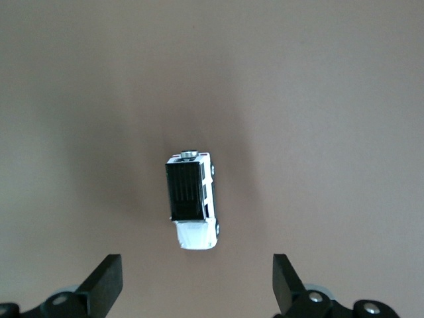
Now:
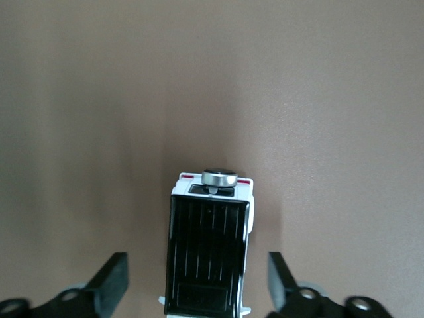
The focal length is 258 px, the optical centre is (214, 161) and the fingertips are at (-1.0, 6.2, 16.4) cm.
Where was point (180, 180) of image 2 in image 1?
[172, 158]
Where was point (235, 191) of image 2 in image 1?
[196, 158]
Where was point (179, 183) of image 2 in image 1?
[171, 159]
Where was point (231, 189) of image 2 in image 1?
[195, 158]
